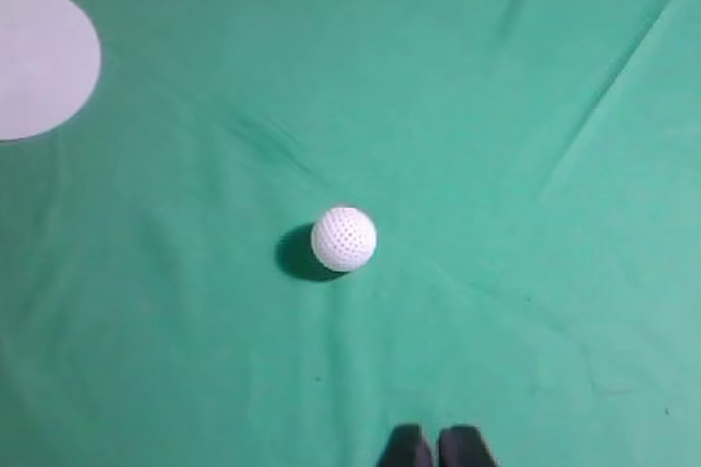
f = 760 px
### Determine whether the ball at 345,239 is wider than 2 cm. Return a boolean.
True

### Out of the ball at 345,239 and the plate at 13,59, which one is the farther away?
The plate

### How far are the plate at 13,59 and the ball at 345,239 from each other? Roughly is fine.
Roughly 29 cm

